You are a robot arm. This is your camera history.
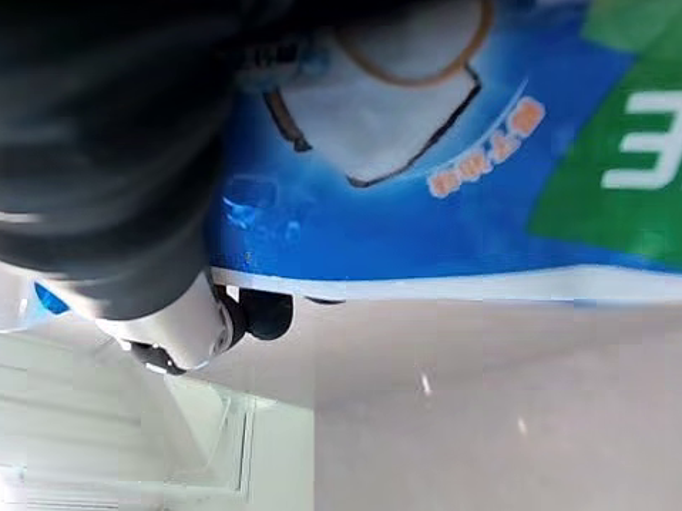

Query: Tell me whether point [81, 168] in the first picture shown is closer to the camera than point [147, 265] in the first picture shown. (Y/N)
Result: Y
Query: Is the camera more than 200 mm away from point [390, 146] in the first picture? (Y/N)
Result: N
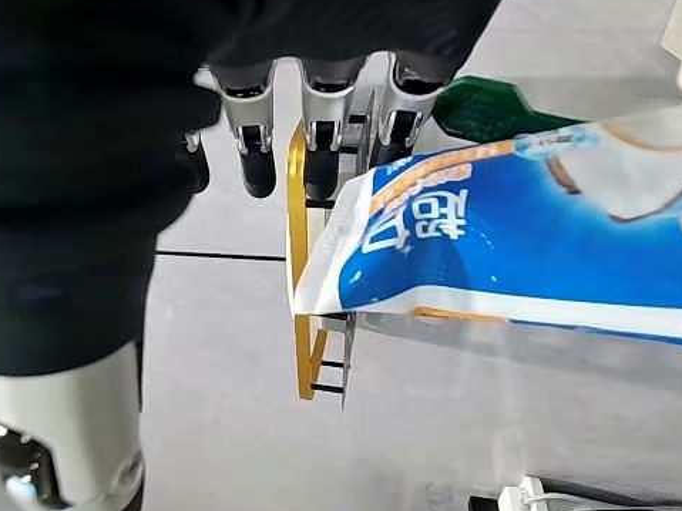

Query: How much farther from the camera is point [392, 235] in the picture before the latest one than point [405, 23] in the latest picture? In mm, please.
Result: 23
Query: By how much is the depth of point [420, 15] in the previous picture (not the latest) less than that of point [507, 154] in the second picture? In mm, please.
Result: 45
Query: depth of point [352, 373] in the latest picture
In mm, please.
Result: 665
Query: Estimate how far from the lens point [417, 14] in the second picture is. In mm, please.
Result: 85
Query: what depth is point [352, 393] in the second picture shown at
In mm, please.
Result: 691
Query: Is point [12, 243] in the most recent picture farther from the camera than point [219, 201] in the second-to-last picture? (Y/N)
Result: N
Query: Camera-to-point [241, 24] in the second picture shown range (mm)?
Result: 89
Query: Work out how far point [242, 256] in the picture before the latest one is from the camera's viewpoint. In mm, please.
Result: 114
